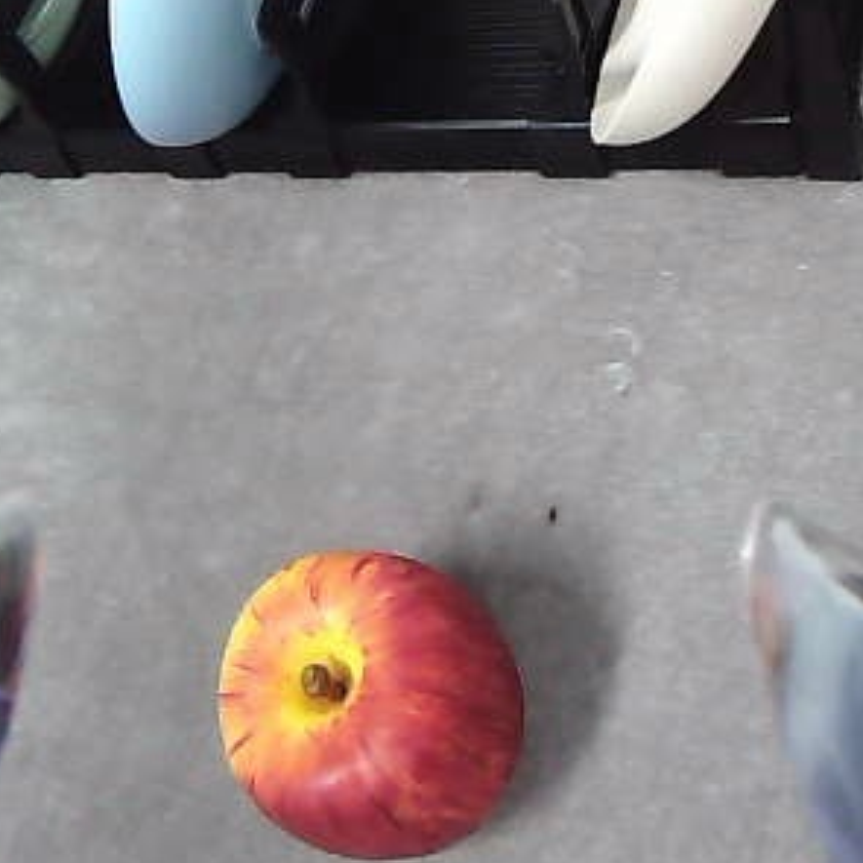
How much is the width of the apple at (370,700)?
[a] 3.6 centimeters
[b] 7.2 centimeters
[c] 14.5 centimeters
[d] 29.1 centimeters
b
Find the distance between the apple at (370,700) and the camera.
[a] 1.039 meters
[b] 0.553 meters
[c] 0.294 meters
c
